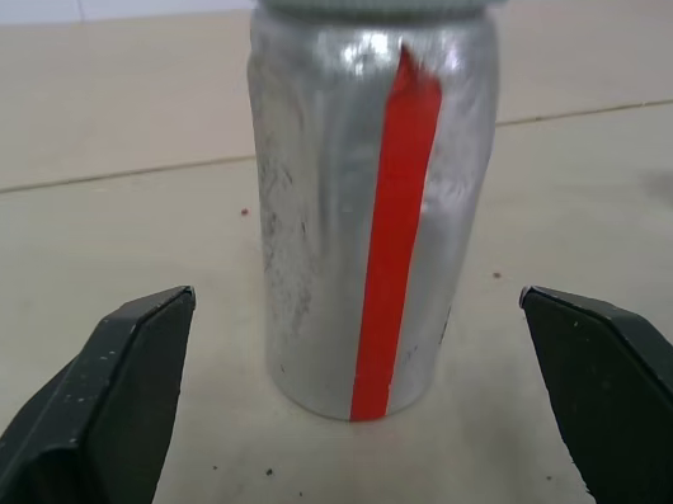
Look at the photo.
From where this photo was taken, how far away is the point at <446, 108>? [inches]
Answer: approximately 3.1 inches
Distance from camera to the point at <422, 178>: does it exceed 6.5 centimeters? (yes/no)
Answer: yes
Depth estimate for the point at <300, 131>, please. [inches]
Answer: approximately 3.3 inches
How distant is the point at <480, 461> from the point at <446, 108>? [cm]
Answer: approximately 7.8 centimeters
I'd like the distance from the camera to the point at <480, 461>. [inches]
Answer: approximately 4.4 inches
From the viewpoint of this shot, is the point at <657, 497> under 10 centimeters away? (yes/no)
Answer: yes
